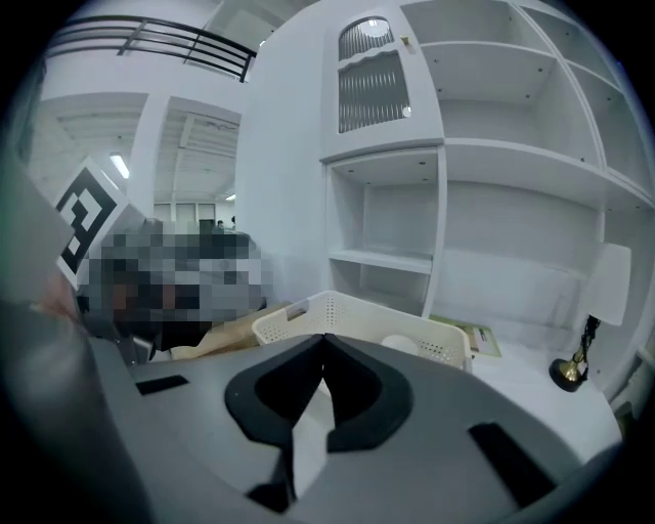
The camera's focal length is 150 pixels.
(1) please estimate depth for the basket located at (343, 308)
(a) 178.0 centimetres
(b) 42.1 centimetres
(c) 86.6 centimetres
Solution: (b)
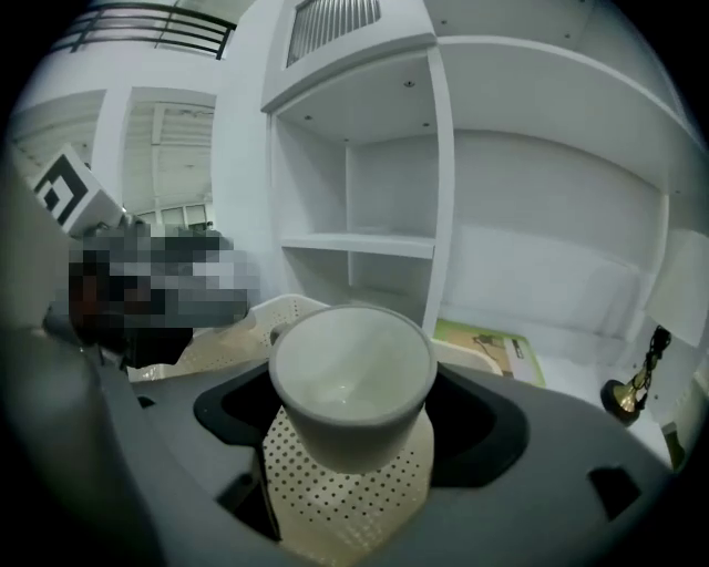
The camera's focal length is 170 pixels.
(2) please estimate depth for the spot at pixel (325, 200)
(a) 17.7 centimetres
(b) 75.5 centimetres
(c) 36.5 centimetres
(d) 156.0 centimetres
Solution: (c)
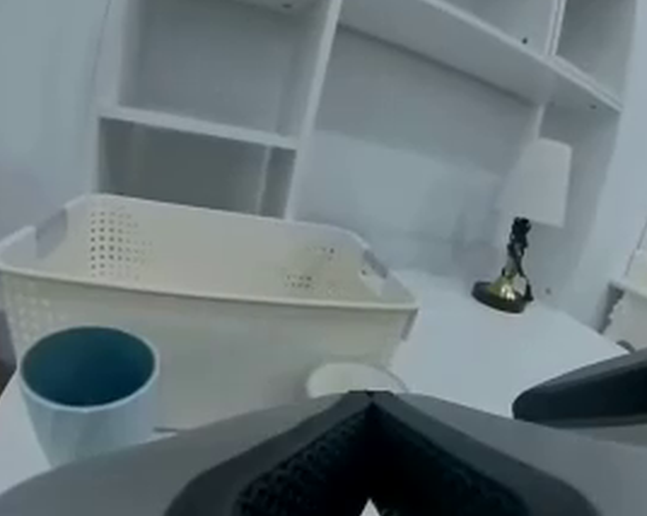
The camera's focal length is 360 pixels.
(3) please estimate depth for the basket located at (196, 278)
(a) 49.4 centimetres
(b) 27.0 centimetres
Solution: (a)
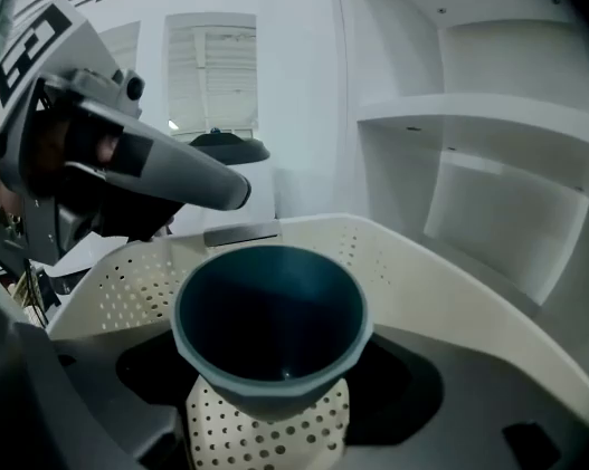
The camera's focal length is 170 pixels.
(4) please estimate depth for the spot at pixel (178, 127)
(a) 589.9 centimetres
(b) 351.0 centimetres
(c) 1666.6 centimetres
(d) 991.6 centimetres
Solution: (b)
